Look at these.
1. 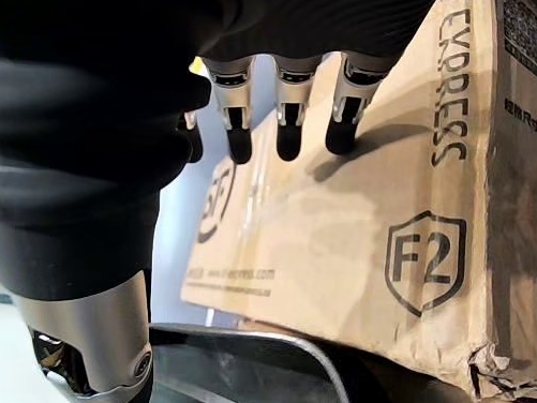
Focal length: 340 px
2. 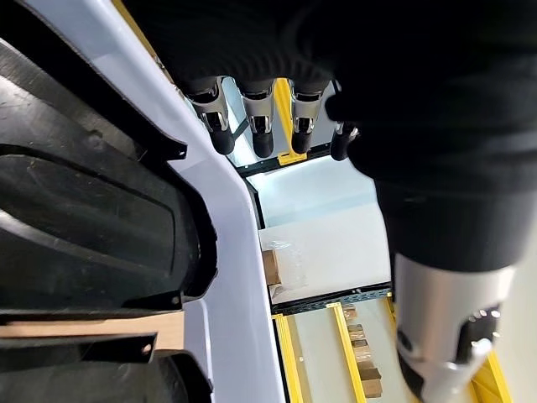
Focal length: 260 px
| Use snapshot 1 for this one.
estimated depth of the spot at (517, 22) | 16 cm |
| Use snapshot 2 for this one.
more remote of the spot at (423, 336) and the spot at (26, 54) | the spot at (26, 54) |
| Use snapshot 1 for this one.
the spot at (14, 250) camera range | 7 cm |
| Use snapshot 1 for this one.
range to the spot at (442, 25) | 15 cm |
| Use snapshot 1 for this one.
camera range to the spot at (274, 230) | 22 cm |
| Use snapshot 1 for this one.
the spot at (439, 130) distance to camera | 14 cm |
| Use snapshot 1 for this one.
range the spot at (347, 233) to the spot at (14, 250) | 13 cm |
